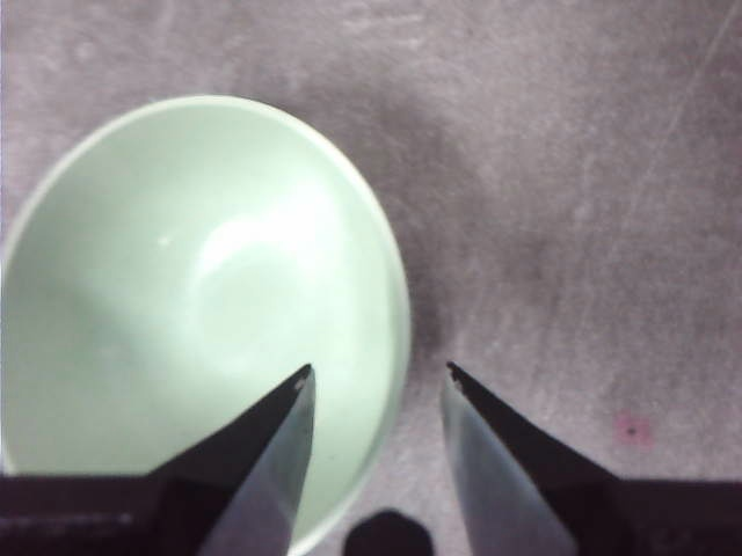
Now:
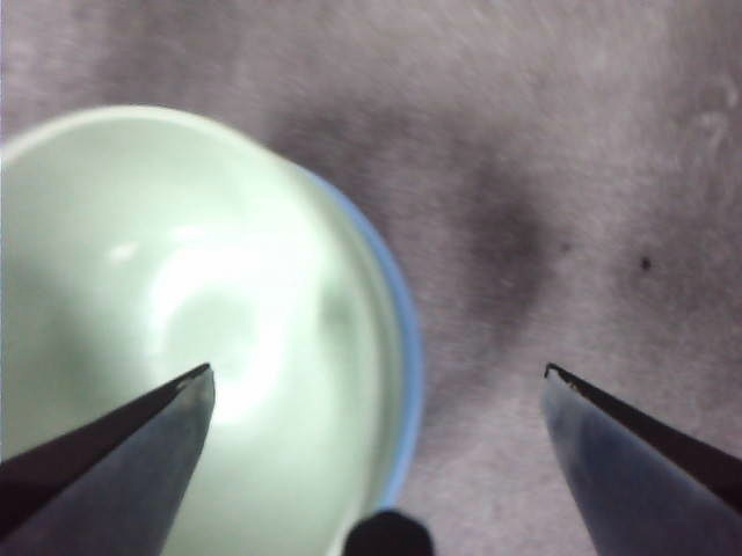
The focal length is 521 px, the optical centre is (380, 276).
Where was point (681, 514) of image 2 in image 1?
on the gripper
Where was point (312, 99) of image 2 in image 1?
out of view
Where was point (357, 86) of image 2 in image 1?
out of view
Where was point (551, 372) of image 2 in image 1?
on the gripper
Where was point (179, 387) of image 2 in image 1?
on the gripper
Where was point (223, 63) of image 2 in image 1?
out of view
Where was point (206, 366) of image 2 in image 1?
on the gripper
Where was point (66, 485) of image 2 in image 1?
on the gripper
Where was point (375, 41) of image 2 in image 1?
out of view
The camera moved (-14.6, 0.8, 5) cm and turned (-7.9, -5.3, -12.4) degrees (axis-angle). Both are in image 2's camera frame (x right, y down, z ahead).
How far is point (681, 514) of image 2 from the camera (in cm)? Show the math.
Match in image 1: it moves with the camera, so can't triangulate
Depth ≈ 8.3 cm
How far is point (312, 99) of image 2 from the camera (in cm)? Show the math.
Match in image 1: out of view, so can't triangulate
Depth ≈ 21.2 cm
